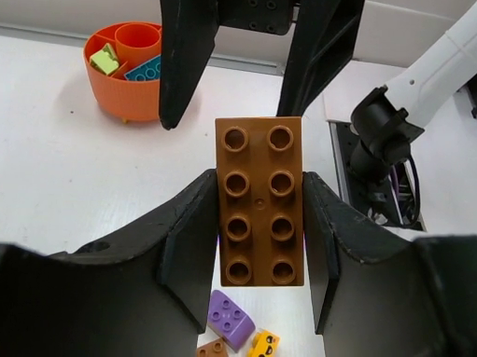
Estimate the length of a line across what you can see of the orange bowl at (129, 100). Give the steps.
True span ≈ 13.7 cm
Opposite edges: (119, 117), (122, 23)
Span in the image = √((122 - 119)² + (117 - 23)²) = 94 px
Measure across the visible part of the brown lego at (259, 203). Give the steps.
True span ≈ 6.4 cm
Opposite edges: (258, 119), (261, 285)
Span in the image = √((261 - 258)² + (285 - 119)²) = 166 px
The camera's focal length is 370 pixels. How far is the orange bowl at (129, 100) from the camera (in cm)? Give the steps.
Distance = focal length × true span / span in the image = 370 × 13.7 / 94 = 53.9 cm
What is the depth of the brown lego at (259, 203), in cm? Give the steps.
Distance = focal length × true span / span in the image = 370 × 6.4 / 166 = 14.3 cm
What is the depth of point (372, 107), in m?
0.49
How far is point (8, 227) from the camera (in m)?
0.42
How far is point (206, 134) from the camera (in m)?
0.57
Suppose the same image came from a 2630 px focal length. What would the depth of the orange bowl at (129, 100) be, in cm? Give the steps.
Distance = focal length × true span / span in the image = 2630 × 13.7 / 94 = 383.3 cm
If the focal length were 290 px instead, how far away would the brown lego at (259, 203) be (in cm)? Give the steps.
Distance = focal length × true span / span in the image = 290 × 6.4 / 166 = 11.2 cm
